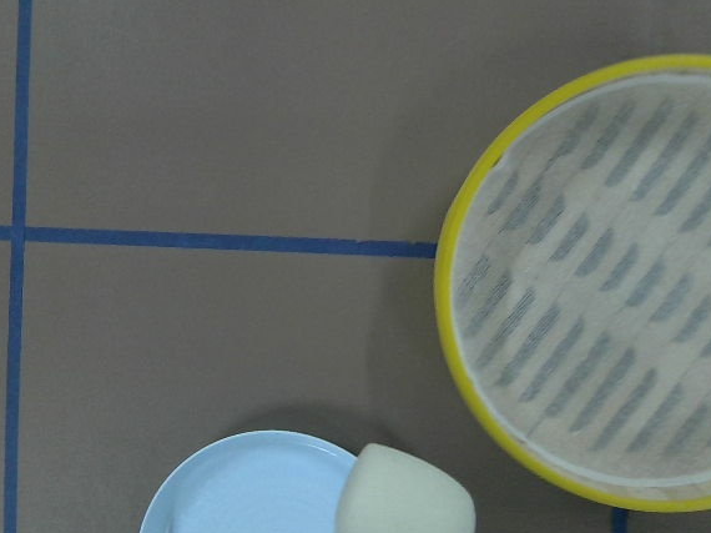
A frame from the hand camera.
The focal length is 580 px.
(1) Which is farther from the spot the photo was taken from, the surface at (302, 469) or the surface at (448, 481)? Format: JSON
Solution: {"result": "surface at (302, 469)"}
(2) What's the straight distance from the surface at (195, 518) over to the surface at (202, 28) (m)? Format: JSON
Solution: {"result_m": 0.322}
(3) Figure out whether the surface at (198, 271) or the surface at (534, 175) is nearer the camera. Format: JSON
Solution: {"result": "surface at (534, 175)"}
